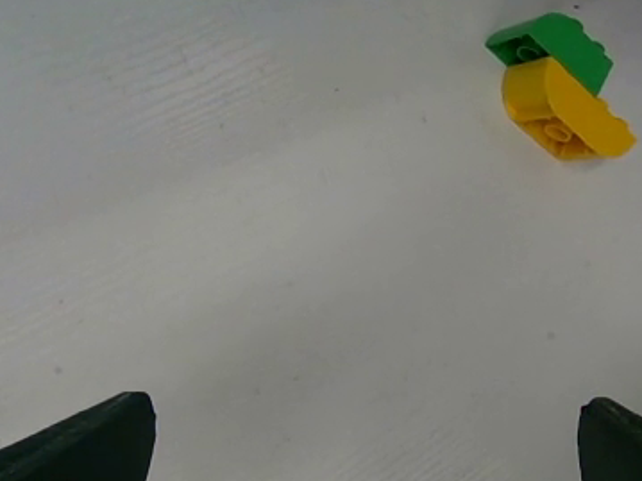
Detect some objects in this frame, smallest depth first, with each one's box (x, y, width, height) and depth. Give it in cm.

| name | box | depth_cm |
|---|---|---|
| green toy block | [486, 13, 127, 82] | 29.9 |
| yellow toy block | [503, 57, 132, 102] | 30.3 |

